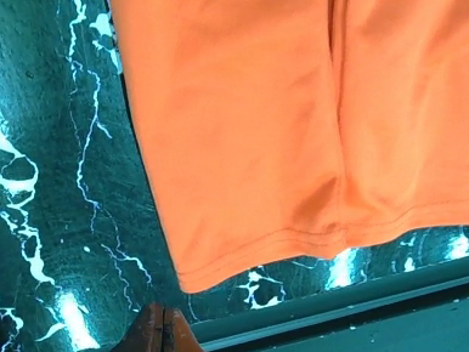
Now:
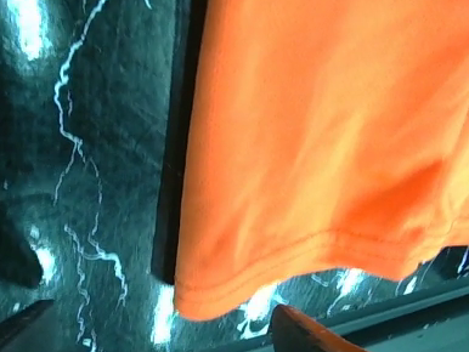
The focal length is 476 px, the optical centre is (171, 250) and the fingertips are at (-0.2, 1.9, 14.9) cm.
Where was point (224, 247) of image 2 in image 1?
[196, 248]
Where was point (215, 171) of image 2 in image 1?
[171, 207]
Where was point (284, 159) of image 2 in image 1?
[221, 193]
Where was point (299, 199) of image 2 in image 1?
[246, 213]
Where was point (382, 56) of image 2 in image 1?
[260, 126]
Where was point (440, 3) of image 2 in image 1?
[284, 91]
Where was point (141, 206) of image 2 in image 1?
[141, 229]
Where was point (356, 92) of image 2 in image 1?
[254, 148]
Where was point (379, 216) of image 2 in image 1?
[306, 217]
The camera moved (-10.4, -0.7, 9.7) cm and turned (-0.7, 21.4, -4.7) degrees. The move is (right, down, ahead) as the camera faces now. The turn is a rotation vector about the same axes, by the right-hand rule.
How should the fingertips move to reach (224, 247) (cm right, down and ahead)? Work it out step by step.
Match in image 1: (196, 248)
Lens distortion: small
Corrected for the turn = (196, 248) rotated by (0.7, -21.4, 4.7) degrees = (13, 236)
Shift in x = 13 - 224 = -211 px
Pixels from centre = 13 - 171 = -158 px
Depth = (focal length × move right - pixels from centre × move ahead) / shift = (476 × (-10.4) - (-158) × 9.7) / (-211) = (-4950.4 - (-1532.6)) / (-211) = -3417.8 / (-211) = 16.2 cm
Right of the camera = (x - centre x) × depth / focal length = (224 - 171) × 16.2 / 476 = 1.8 cm
Down from the camera = (y - centre y) × depth / focal length = (247 - 250) × 16.2 / 476 = -0.1 cm
Offset = (right, down, depth) - fingertips = (1.8, -0.1, 16.2) - (-0.2, 1.9, 14.9) = (2.0, -2.0, 1.3) cm
If I closed now, would that point be between the fingertips? no
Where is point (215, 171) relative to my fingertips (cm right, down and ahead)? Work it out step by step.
Match in image 1: (171, 207)
Lens distortion: small
Corrected for the turn = (171, 207) rotated by (0.7, -21.4, 4.7) degrees = (-11, 190)
Shift in x = -11 - 215 = -226 px
Pixels from centre = -11 - 171 = -182 px
Depth = (focal length × move right - pixels from centre × move ahead) / shift = (476 × (-10.4) - (-182) × 9.7) / (-226) = (-4950.4 - (-1765.4)) / (-226) = -3185 / (-226) = 14.1 cm
Right of the camera = (x - centre x) × depth / focal length = (215 - 171) × 14.1 / 476 = 1.3 cm
Down from the camera = (y - centre y) × depth / focal length = (171 - 250) × 14.1 / 476 = -2.3 cm
Offset = (right, down, depth) - fingertips = (1.3, -2.3, 14.1) - (-0.2, 1.9, 14.9) = (1.5, -4.2, -0.8) cm
If I closed now, would that point be between the fingertips? no
